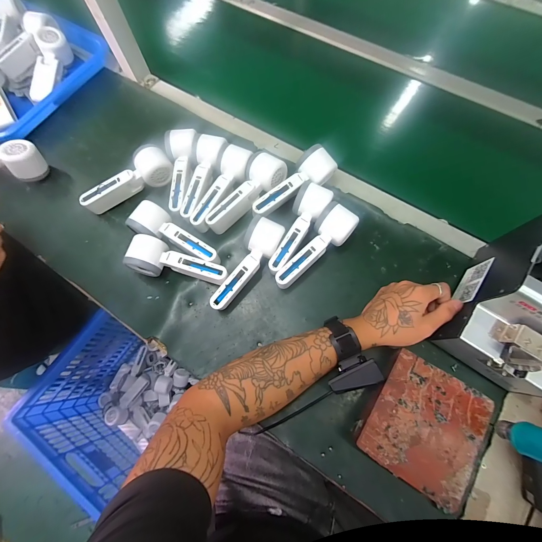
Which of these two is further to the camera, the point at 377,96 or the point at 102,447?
the point at 102,447

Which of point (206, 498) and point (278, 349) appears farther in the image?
point (278, 349)

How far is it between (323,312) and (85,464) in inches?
30.18

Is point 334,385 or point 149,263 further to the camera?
point 149,263

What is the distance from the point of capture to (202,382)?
35.4 cm

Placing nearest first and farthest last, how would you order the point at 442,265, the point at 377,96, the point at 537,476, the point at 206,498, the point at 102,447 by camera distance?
the point at 206,498
the point at 537,476
the point at 442,265
the point at 377,96
the point at 102,447

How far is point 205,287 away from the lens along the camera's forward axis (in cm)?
46.1

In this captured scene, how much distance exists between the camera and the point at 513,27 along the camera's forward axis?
0.678 meters

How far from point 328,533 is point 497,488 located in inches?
10.15

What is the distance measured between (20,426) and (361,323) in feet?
2.891

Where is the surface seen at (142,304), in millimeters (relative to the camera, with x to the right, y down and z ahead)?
(-214, 56, 454)

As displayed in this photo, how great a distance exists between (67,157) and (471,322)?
29.32 inches

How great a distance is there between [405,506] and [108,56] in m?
0.990

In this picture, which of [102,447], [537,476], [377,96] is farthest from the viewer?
[102,447]

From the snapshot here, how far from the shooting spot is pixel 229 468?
50.8 cm

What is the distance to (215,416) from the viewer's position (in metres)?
0.318

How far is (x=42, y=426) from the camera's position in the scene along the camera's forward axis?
0.729 metres

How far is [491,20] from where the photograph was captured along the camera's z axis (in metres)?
0.691

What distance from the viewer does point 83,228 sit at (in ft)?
1.635

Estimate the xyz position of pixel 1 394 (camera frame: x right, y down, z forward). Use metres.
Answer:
(-1.049, 0.482, 1.065)

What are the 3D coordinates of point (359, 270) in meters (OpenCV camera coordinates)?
(0.149, -0.002, 0.461)

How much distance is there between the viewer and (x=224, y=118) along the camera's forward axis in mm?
570

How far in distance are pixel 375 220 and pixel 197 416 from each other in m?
0.401
